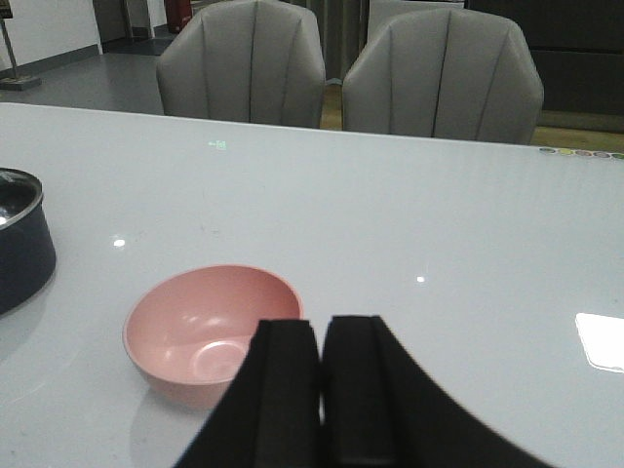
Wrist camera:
Is pixel (570, 158) farther from the camera than pixel (351, 441)?
(A) Yes
(B) No
Answer: A
closest to cam between pixel (537, 399) and pixel (591, 219)?
(A) pixel (537, 399)
(B) pixel (591, 219)
Answer: A
Checking: how far is pixel (324, 239) from my camera right now?
(A) 22.5in
(B) 13.9in
Answer: A
What's the camera's distance to pixel (262, 433)?
(A) 6.3in
(B) 3.0in
Answer: B
What is the depth value of pixel (549, 381)?
(A) 8.1in
(B) 15.3in
(C) 4.2in
Answer: B
